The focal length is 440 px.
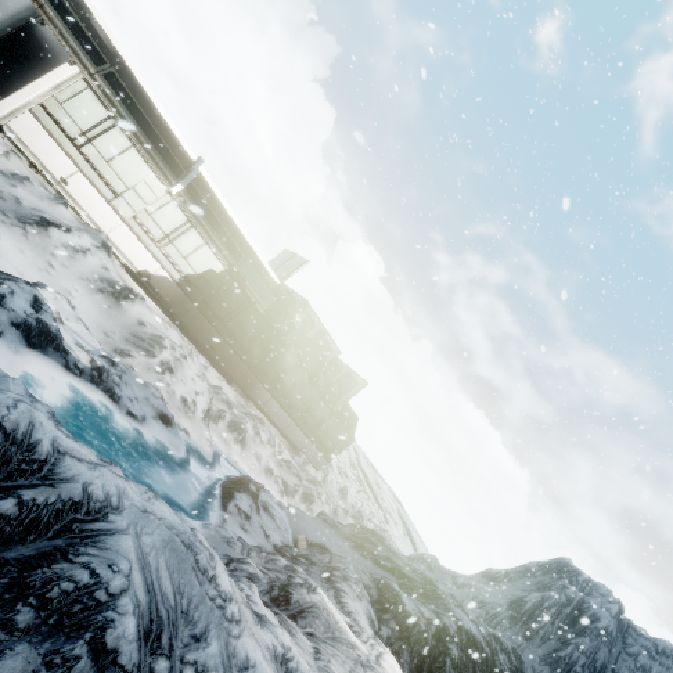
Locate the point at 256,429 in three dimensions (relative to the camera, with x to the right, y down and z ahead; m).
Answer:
(-2.79, 3.36, 15.65)

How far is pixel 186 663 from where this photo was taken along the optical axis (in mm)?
2390

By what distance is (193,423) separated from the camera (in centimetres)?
1192

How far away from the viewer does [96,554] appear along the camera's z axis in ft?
7.61

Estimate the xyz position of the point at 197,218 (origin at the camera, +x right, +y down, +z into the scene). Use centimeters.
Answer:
(-499, -421, 1668)

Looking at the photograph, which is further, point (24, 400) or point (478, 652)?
point (478, 652)

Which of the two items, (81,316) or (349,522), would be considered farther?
(349,522)

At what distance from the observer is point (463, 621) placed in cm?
1192

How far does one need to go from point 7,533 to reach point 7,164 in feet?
44.7

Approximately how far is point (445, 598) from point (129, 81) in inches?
790

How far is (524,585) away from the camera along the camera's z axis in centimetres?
3104

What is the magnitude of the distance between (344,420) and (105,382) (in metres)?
15.5

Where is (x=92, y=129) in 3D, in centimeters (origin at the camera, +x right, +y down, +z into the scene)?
(-729, -614, 1419)

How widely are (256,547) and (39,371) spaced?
5347mm

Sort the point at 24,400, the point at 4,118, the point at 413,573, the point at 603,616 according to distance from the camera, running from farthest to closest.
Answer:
the point at 603,616 > the point at 413,573 > the point at 4,118 > the point at 24,400

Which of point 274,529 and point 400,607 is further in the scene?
point 274,529

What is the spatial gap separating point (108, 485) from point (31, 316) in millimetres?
5717

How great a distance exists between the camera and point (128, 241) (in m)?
15.5

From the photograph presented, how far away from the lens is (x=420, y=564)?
30567mm

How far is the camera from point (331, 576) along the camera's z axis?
870cm

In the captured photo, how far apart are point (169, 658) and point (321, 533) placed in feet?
46.8

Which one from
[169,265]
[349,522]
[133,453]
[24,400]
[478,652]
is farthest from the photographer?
[349,522]

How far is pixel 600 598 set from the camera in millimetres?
28389
